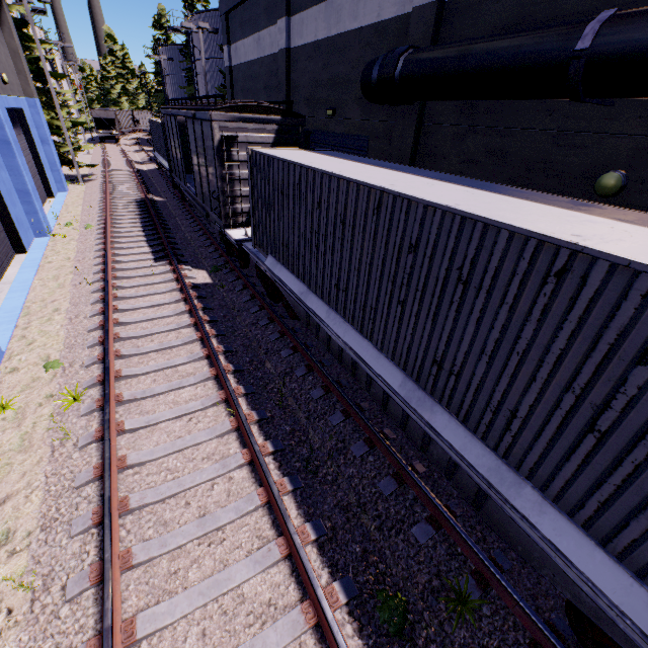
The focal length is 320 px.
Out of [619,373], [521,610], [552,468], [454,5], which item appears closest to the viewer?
[619,373]

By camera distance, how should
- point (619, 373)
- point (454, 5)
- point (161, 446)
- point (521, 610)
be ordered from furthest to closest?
point (454, 5) → point (161, 446) → point (521, 610) → point (619, 373)

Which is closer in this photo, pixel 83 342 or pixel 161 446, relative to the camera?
pixel 161 446

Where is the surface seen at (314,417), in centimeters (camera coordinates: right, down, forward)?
(-19, 184, 636)

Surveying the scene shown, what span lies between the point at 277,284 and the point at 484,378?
593cm

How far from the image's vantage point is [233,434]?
5820mm

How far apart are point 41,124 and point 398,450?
86.6 ft

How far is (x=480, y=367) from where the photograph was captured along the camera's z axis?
12.0 ft

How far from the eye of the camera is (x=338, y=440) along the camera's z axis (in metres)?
5.60

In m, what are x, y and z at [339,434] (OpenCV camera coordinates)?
(0.29, 2.05, 6.00)

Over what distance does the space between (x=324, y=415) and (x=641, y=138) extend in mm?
7367

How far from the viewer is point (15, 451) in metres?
5.41

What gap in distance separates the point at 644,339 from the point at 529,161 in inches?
249

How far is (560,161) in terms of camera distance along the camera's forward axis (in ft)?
21.6

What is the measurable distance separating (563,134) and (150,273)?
11.9 metres

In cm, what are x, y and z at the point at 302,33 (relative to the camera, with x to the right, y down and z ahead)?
(-90, -1200, 1340)

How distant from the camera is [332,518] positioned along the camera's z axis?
15.5 ft

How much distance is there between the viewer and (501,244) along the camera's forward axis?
3.13 meters

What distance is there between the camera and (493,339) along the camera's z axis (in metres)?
3.43

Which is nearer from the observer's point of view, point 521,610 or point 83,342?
point 521,610

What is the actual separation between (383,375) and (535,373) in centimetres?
225

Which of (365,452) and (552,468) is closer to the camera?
(552,468)

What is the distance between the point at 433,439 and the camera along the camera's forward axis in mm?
4273
